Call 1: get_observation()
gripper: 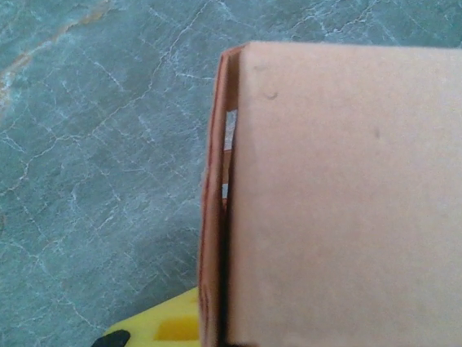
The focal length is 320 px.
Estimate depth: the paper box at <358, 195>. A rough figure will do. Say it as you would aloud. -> Forty millimetres
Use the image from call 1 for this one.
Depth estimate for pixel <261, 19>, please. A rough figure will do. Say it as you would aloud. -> One hundred ninety-two millimetres
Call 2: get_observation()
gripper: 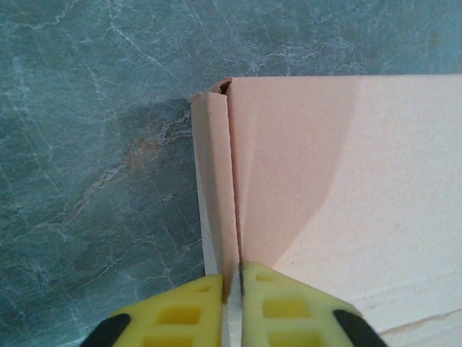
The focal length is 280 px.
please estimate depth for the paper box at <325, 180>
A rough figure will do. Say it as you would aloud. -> One hundred three millimetres
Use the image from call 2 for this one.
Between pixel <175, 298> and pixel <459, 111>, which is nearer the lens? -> Pixel <175, 298>
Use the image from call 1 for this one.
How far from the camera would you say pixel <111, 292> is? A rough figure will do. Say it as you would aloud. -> One hundred forty-two millimetres
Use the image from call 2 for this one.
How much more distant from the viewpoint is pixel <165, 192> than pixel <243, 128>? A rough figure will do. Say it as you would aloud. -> Twenty-seven millimetres
